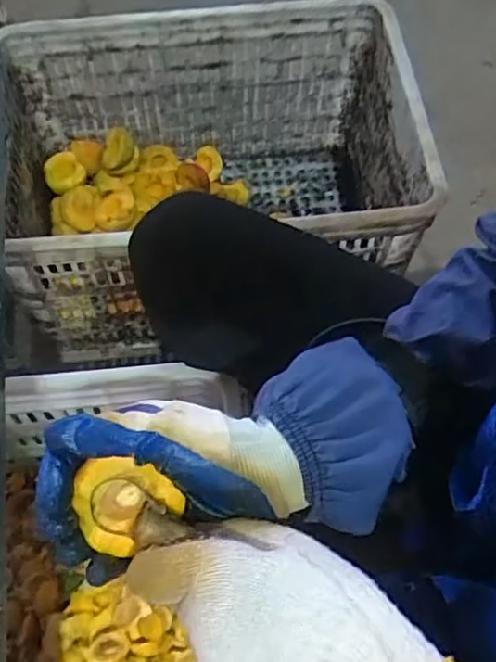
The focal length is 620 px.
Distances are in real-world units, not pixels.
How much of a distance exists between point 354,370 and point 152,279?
263mm

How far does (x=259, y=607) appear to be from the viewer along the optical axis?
0.905ft

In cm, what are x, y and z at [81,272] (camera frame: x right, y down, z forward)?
(-19.5, -6.8, 71.2)

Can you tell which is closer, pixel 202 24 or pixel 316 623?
pixel 316 623

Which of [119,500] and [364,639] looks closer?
[364,639]

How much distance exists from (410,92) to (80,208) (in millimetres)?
467

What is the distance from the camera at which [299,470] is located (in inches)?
12.86

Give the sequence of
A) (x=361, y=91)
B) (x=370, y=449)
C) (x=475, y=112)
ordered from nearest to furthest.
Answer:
(x=370, y=449) → (x=361, y=91) → (x=475, y=112)

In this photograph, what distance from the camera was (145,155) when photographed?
3.197 feet

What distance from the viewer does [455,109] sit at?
3.448 ft

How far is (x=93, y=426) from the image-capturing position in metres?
0.312

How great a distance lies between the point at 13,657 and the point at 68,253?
438 mm

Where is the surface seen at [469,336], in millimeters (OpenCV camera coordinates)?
(125, 3, 361)

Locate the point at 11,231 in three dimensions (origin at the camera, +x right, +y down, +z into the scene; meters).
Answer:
(-0.302, -0.127, 0.776)

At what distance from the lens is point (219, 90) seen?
91.3 cm

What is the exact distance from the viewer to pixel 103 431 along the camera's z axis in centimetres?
31.2

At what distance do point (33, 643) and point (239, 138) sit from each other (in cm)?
77.0

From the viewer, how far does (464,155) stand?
1.038 meters

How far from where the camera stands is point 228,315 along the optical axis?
59.9cm

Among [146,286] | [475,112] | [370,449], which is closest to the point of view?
[370,449]

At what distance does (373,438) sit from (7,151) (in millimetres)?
660

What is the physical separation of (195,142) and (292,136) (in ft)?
0.513

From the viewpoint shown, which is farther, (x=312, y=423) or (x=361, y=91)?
(x=361, y=91)
